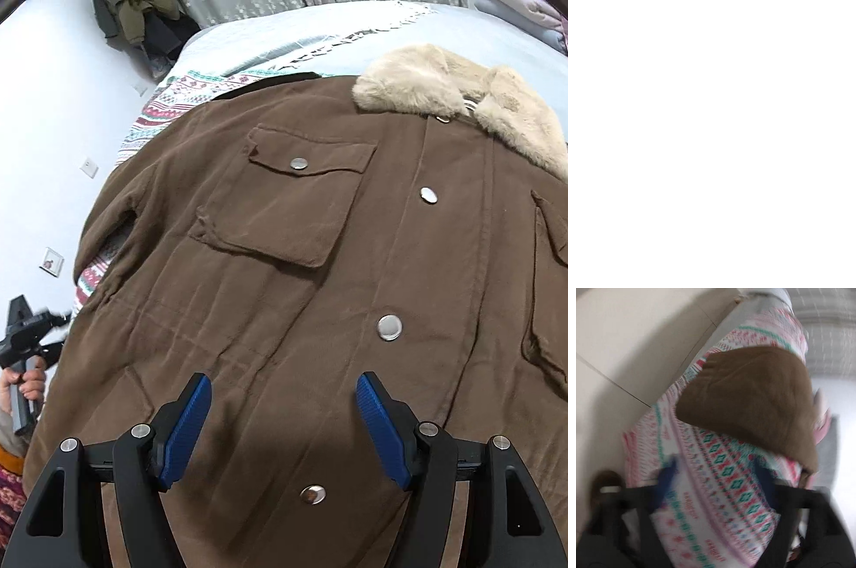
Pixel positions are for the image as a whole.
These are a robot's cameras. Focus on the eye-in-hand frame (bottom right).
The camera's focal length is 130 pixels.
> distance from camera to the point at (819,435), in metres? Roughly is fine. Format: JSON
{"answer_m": 1.41}
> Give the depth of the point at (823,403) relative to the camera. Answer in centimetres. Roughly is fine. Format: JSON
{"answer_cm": 130}
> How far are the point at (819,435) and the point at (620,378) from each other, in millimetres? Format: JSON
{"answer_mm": 2054}
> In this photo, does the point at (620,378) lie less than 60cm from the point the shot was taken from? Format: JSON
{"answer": true}
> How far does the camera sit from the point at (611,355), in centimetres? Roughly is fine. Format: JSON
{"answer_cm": 23}
